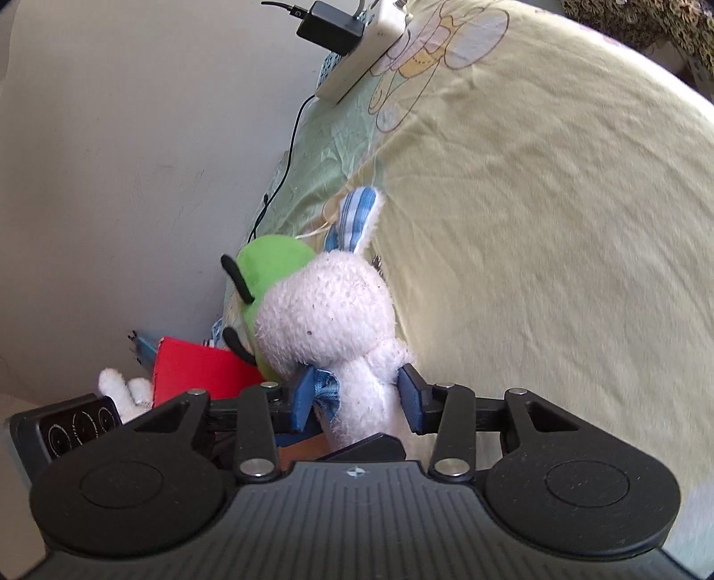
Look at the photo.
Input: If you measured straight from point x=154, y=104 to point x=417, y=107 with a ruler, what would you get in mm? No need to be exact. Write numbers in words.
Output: Five hundred thirteen millimetres
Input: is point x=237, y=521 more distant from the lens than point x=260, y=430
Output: Nope
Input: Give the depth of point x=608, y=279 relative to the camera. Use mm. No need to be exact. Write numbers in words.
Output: Ninety-seven millimetres
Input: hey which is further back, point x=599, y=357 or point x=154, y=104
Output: Point x=154, y=104
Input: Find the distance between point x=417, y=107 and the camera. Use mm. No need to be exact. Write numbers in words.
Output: Two hundred thirty-five millimetres
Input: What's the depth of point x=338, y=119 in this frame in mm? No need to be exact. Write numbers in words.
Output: Three hundred ninety millimetres
